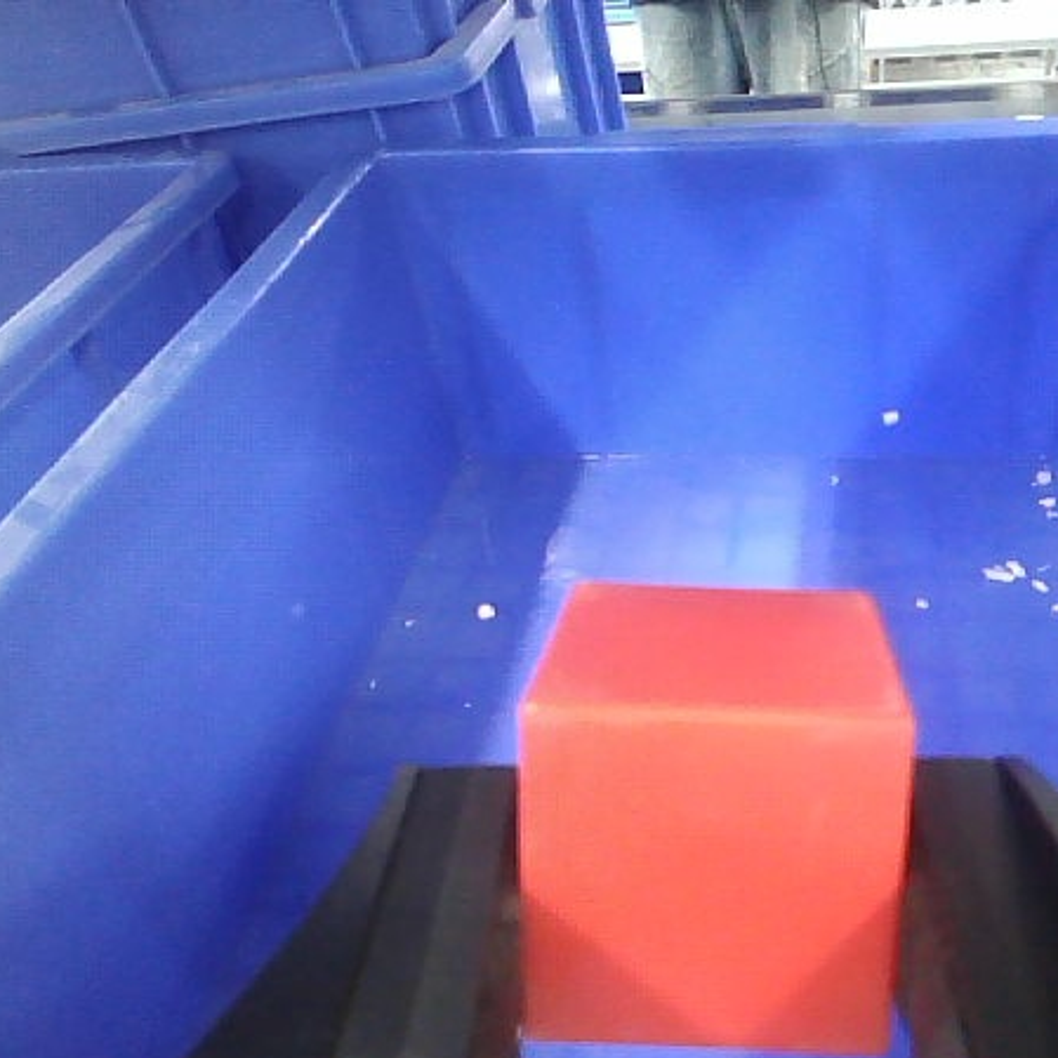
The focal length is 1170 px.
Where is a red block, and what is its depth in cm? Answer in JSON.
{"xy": [715, 736], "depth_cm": 10.2}
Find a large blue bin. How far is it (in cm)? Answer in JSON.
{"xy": [939, 371], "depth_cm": 55.8}
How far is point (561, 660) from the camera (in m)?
0.11
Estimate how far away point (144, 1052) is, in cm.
34.9
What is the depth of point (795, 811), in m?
0.10
